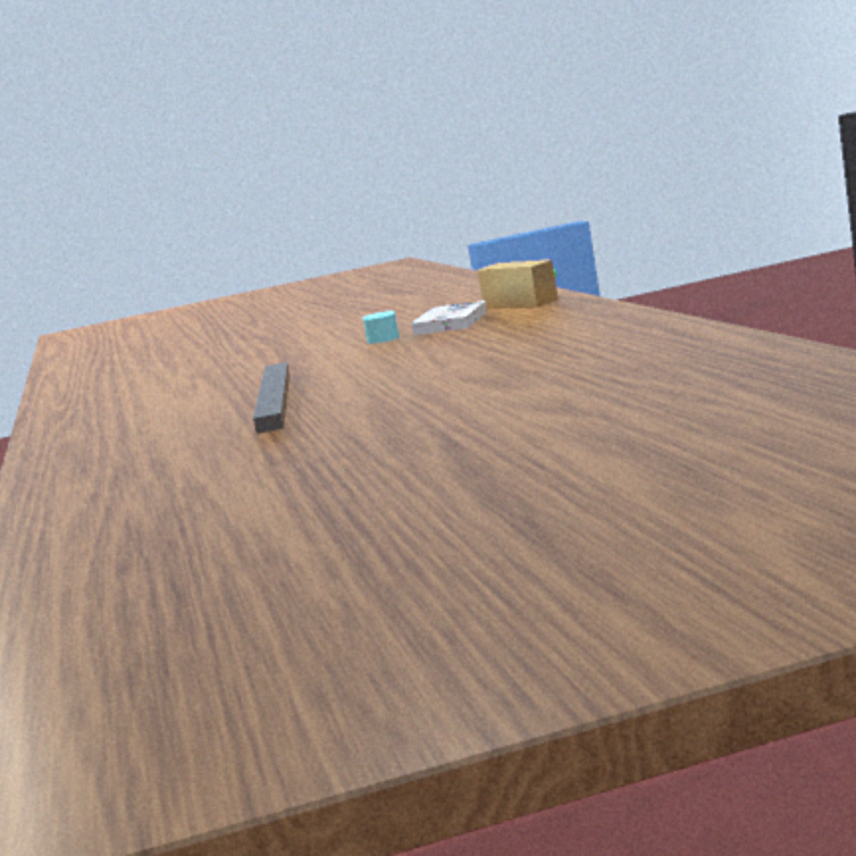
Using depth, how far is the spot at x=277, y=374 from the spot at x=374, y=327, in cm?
19.3
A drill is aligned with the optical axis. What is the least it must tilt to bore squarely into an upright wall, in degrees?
14
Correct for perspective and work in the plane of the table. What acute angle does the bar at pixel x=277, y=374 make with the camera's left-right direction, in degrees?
85
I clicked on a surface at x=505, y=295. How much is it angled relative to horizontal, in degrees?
90
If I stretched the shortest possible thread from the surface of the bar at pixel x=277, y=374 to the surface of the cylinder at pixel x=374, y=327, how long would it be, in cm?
13.6
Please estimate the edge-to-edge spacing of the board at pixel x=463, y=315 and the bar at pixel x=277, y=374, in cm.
17.4
